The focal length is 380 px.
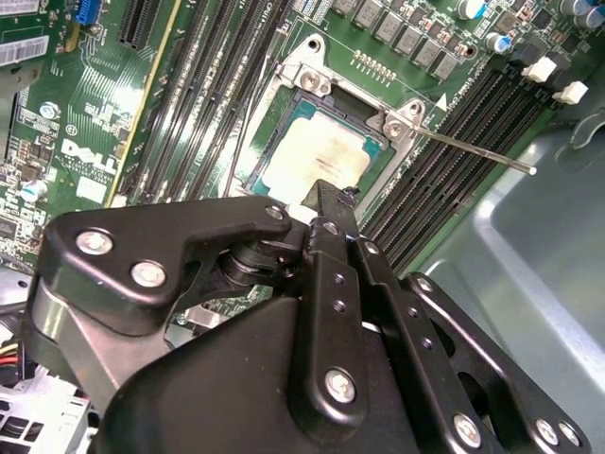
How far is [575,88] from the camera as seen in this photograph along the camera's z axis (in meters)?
0.157

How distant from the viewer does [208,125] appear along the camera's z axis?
176mm

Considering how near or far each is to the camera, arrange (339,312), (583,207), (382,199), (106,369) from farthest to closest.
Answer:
1. (382,199)
2. (583,207)
3. (339,312)
4. (106,369)

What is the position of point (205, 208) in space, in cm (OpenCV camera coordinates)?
(-2.4, -0.4, 9.6)

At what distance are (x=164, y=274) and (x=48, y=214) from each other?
172 mm

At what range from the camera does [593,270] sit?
141mm

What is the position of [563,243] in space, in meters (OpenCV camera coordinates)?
(0.111, 0.008, 0.157)

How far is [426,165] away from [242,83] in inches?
3.85

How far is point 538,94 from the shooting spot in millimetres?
161

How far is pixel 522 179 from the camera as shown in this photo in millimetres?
193

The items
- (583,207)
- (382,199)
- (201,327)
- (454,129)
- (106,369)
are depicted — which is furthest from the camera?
(201,327)

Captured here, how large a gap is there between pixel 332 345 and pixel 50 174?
184mm

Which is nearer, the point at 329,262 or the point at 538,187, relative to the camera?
the point at 329,262

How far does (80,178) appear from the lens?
190 mm

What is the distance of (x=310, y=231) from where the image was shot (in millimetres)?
119

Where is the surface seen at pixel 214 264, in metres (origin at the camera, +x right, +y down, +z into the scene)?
(-0.023, 0.010, 0.099)

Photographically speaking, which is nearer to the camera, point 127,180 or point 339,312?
point 339,312

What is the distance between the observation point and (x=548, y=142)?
18.5 centimetres

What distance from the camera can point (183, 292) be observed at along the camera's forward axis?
9.3cm

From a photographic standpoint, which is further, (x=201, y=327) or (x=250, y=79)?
(x=201, y=327)

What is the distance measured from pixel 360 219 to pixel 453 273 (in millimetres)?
58

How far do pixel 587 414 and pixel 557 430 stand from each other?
0.058 metres
